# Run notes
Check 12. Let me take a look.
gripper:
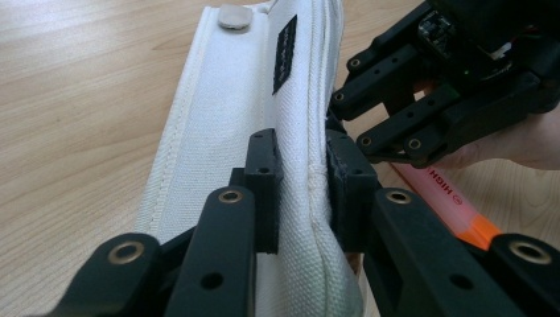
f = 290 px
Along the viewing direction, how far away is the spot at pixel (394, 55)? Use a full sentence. From the look of it, the spot at pixel (394, 55) is 156 mm from the camera.
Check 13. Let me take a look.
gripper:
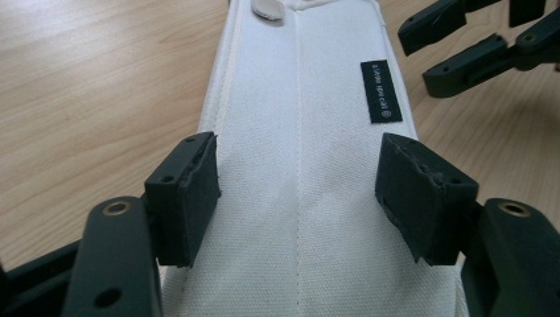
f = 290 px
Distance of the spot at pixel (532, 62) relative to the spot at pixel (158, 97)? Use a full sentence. distance from the spot at pixel (158, 97) to the spot at pixel (532, 62) is roughly 208 mm
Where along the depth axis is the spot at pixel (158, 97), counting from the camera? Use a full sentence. The spot at pixel (158, 97) appears at a camera distance of 180 mm.
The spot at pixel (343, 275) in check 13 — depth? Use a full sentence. The camera's distance to the spot at pixel (343, 275) in check 13 comes out to 85 mm.
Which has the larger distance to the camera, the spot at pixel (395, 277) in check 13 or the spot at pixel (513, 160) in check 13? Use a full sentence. Of the pair the spot at pixel (395, 277) in check 13 and the spot at pixel (513, 160) in check 13, the one farther out is the spot at pixel (513, 160) in check 13.
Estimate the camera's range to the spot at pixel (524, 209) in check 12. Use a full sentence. The distance from the camera to the spot at pixel (524, 209) in check 12 is 229 mm.
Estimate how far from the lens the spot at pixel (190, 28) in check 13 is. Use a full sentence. The camera is separated from the spot at pixel (190, 28) in check 13 by 221 mm.
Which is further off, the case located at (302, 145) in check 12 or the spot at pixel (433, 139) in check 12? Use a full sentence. Of the case located at (302, 145) in check 12 and the spot at pixel (433, 139) in check 12, the more distant from the viewpoint is the spot at pixel (433, 139) in check 12.
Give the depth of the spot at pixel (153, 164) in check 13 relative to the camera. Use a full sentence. Along the camera's viewing axis, the spot at pixel (153, 164) in check 13 is 155 mm out.
